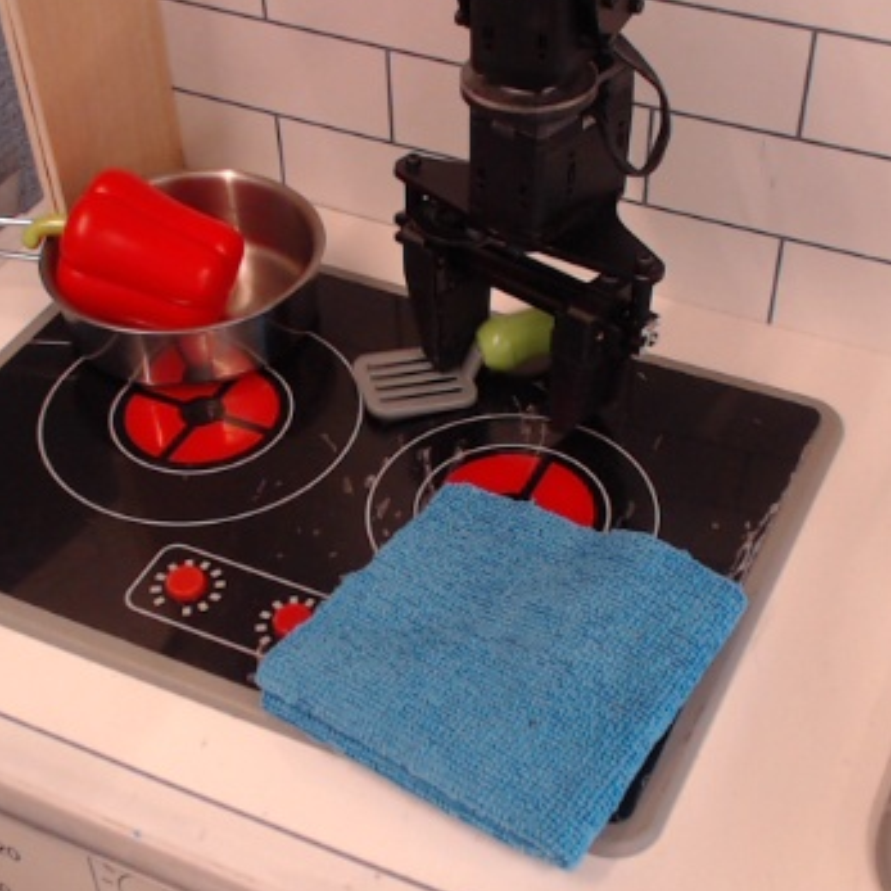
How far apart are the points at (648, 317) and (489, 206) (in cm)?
5.9
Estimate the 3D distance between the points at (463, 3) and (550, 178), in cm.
5.5
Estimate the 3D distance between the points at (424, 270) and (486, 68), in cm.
8.1
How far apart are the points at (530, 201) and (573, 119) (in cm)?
2.7
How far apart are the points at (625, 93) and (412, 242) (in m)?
0.08
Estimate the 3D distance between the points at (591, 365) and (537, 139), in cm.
7.1
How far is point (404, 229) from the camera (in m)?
0.50
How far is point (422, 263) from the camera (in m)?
0.50
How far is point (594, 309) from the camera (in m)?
0.47
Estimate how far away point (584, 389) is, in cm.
48.6
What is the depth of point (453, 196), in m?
0.49
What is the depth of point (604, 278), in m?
0.47
